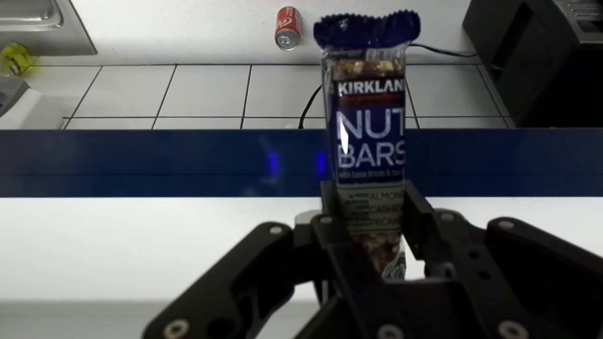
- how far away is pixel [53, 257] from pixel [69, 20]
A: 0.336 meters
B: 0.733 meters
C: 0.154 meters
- B: 0.733 meters
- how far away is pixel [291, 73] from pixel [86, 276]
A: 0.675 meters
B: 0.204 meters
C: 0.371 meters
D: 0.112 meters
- A: 0.675 meters
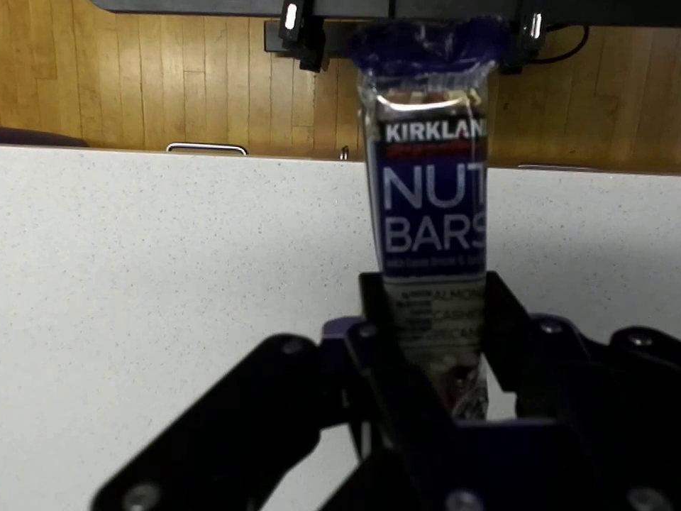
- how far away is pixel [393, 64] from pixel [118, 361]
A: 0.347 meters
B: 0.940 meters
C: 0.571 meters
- C: 0.571 meters
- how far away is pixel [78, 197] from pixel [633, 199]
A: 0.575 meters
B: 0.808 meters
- A: 0.575 meters
